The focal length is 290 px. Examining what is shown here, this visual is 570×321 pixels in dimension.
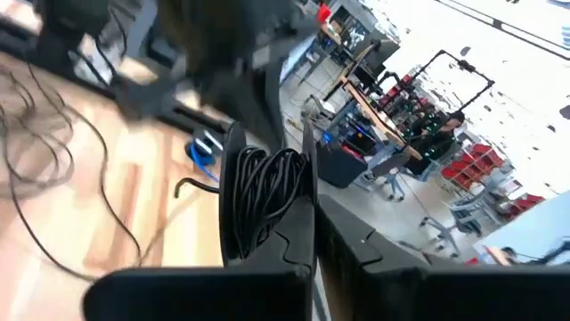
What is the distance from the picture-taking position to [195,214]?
46.5 centimetres

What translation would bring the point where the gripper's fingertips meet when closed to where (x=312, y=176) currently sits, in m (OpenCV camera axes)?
(0.001, -0.012, 0.003)

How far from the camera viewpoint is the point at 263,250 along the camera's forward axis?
0.063 metres

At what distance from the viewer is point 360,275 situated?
5.8cm

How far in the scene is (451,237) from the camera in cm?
372.7

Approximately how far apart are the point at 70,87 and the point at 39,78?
41mm

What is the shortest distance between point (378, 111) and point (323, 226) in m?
3.479

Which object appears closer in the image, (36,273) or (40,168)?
(36,273)

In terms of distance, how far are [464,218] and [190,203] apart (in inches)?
156.59

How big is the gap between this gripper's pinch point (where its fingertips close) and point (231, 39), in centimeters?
15.3

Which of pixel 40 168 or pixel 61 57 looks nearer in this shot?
pixel 40 168

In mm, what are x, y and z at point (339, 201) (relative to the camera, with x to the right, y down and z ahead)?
(556, 423, 2844)

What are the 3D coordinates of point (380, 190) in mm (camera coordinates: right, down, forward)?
(1304, 431, 3851)

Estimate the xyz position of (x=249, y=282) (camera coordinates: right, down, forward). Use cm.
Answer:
(-0.4, 1.4, 3.3)

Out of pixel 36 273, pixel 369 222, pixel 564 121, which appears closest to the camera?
pixel 36 273

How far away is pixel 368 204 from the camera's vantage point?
127.91 inches

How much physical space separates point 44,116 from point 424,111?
3.497 m

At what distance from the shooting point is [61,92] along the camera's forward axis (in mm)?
456

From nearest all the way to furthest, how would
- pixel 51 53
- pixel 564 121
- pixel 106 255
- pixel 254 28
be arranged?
1. pixel 254 28
2. pixel 106 255
3. pixel 51 53
4. pixel 564 121

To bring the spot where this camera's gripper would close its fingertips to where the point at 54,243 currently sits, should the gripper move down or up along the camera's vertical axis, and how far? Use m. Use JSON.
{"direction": "down", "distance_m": 0.074}

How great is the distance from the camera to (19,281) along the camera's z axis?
10.57 inches

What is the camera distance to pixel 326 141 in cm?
330.4

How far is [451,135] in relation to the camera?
3.223 metres

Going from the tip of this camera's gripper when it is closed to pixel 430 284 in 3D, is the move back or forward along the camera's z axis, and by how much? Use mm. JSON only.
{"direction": "back", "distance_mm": 74}

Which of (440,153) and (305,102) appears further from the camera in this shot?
(305,102)

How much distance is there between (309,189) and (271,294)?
7.9cm

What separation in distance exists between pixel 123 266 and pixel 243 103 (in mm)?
254
